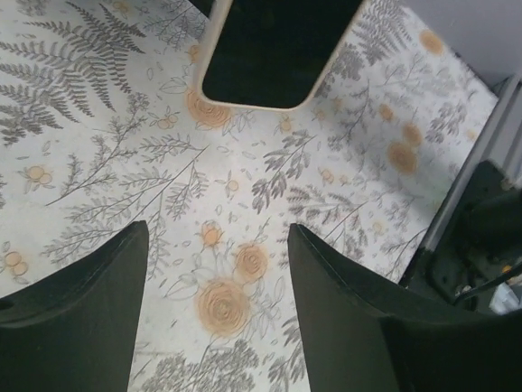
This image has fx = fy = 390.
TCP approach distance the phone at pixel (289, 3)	10.0 cm.
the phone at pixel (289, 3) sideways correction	Right by 3.2 cm.
